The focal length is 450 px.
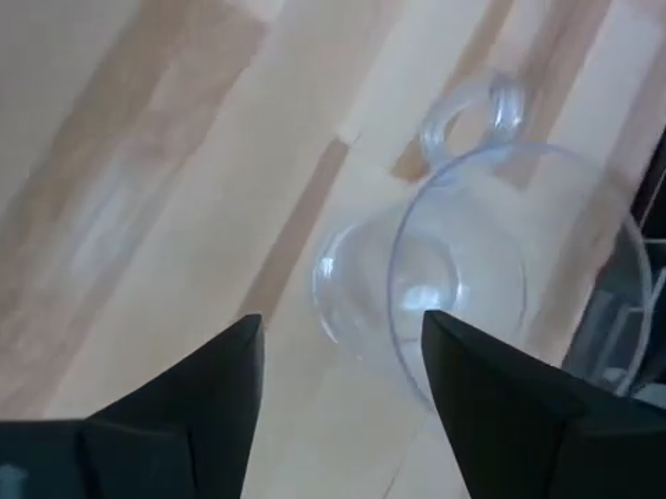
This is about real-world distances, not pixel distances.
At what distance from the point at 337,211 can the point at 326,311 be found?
0.041 m

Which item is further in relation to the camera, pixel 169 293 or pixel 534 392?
pixel 169 293

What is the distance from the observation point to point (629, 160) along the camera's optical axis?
228 mm

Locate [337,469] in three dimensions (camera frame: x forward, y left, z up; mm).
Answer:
(184, -2, -90)

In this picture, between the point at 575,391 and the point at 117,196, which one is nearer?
the point at 575,391

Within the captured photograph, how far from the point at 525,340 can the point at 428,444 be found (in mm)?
63

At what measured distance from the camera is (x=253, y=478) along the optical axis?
17.4 centimetres

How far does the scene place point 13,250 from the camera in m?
0.152

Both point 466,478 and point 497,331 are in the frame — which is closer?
point 466,478

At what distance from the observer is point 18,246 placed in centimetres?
15.2

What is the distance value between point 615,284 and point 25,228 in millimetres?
251

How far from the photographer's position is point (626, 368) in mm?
207

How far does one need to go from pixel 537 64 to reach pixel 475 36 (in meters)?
0.034

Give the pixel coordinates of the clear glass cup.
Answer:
(483, 270)

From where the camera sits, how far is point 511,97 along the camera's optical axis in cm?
21.1

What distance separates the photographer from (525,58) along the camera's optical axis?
214mm

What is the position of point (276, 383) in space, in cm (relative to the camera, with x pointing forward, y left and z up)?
(17.7, 2.3, -5.3)

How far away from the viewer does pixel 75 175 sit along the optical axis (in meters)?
0.158
